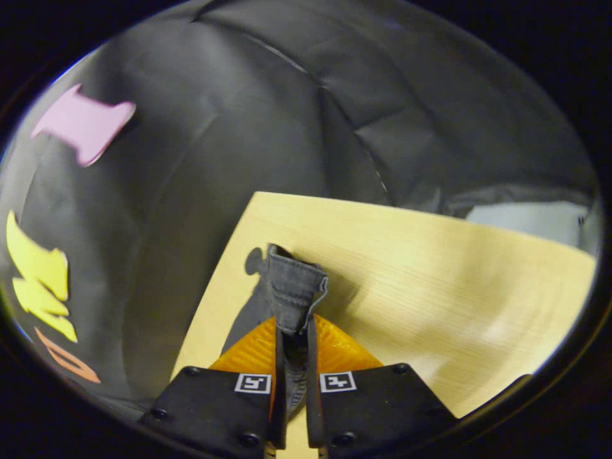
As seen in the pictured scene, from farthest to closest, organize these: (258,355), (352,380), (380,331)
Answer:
(380,331) > (258,355) > (352,380)

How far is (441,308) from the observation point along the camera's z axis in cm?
13.2

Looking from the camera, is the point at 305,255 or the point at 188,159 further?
the point at 188,159

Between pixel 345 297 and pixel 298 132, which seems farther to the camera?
pixel 298 132

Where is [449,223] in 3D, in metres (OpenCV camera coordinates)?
(0.133, -0.007, 0.157)

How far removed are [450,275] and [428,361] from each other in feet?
0.28

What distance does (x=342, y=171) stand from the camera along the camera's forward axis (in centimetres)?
63.4

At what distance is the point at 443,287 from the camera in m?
0.14

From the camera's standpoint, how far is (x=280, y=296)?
122 millimetres

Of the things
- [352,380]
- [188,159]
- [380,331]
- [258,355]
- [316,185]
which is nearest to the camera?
[352,380]

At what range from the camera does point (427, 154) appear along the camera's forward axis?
56.0 cm

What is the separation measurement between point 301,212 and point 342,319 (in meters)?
0.19

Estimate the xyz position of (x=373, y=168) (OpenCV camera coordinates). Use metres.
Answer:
(0.250, -0.254, 0.704)

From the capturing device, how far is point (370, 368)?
0.06 m

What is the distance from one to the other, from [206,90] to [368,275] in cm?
52.9

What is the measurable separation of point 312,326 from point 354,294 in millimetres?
95

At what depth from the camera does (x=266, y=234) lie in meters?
0.36

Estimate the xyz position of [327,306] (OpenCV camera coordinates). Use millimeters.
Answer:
(24, 95, 211)

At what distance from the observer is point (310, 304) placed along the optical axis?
0.403 feet

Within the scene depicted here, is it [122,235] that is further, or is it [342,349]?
[122,235]

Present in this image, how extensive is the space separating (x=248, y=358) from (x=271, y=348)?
0.01 m

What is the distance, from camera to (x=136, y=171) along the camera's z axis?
1.053 feet

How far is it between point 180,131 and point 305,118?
0.33m
